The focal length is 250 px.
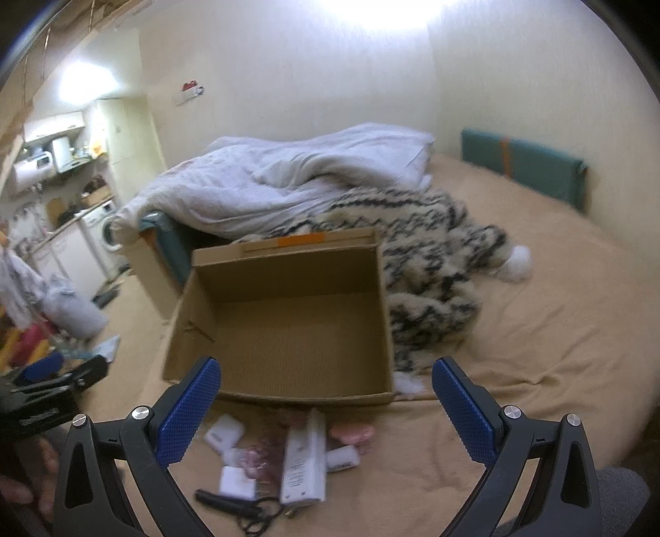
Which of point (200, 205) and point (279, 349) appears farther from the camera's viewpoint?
point (200, 205)

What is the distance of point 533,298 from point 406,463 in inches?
14.48

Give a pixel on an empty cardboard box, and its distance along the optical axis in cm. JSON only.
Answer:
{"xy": [289, 326], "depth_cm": 39.1}

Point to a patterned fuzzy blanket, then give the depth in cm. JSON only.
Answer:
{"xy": [437, 273], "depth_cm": 35.5}

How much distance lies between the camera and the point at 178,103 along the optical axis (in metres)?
1.227

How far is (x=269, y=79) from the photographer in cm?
125.9

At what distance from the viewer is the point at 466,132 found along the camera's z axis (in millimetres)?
1162

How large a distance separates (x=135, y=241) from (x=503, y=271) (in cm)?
114.7

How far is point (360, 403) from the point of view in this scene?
0.854 ft

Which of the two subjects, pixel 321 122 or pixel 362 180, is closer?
pixel 362 180

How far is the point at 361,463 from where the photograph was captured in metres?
0.236

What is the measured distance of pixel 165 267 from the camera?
613mm

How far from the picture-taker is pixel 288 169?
0.797 meters

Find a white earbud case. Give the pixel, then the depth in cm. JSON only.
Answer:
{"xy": [224, 432], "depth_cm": 27.3}

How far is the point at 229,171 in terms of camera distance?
2.836ft

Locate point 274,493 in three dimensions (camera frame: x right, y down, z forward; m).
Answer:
(-0.061, 0.235, 0.213)

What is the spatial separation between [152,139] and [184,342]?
13.373ft

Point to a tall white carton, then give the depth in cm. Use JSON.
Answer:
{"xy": [304, 459], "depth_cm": 22.2}

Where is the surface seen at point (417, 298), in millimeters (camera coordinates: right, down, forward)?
(126, 17, 342)

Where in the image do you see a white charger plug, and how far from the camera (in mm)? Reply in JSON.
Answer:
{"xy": [236, 481], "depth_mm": 209}

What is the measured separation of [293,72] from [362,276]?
170.6 centimetres

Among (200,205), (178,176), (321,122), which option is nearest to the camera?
(200,205)
